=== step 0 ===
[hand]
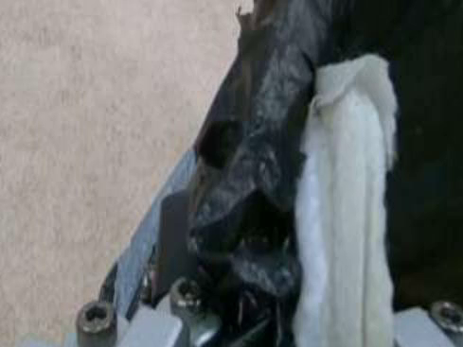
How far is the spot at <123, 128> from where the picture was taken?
61.4 cm

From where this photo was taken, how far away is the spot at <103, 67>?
66.9 cm

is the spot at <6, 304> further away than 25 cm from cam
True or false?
true

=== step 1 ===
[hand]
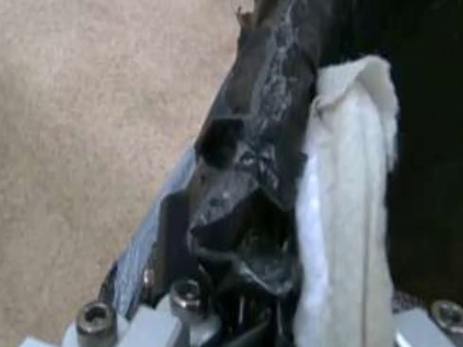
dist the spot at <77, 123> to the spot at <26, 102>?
7.9 cm

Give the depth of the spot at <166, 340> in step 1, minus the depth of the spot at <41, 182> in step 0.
-44.1 cm

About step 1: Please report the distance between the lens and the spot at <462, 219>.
21.2 cm

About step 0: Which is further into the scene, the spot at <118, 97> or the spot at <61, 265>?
the spot at <118, 97>

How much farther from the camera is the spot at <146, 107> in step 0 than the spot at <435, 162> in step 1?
44.8 cm

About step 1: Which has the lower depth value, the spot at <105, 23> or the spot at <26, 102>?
the spot at <26, 102>

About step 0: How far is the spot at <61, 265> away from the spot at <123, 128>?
18.3 cm

